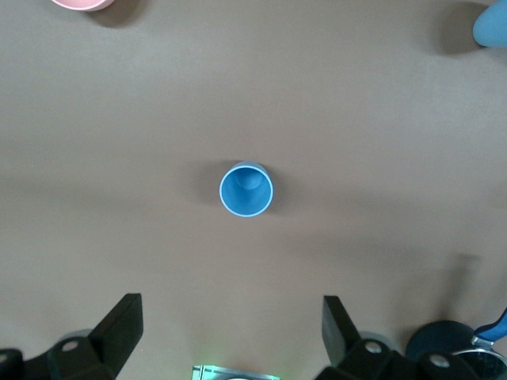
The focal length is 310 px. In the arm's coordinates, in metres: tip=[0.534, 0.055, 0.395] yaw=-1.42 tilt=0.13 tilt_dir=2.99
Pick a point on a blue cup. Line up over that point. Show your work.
Blue cup: pixel (247, 185)
Going straight down, the gripper lands at: (255, 172)
Error right in the picture ≈ -0.014 m
Error up in the picture ≈ -0.023 m
Picture right, in the arm's axes = (cos(yaw), sin(yaw)) = (cos(-1.42), sin(-1.42)) = (0.150, -0.989)
Picture up, in the arm's axes = (-sin(yaw), cos(yaw)) = (0.989, 0.150)
Move = error right · picture right + error up · picture up = -0.014 · (0.150, -0.989) + (-0.023) · (0.989, 0.150) = (-0.025, 0.010) m
New position = tip + move = (0.534, 0.055) + (-0.025, 0.010) = (0.509, 0.065) m
Length of the move = √((-0.025)² + 0.010²) = 0.027 m
Lined up to begin with (within 0.02 m)? 0.027 ≥ 0.02, so no
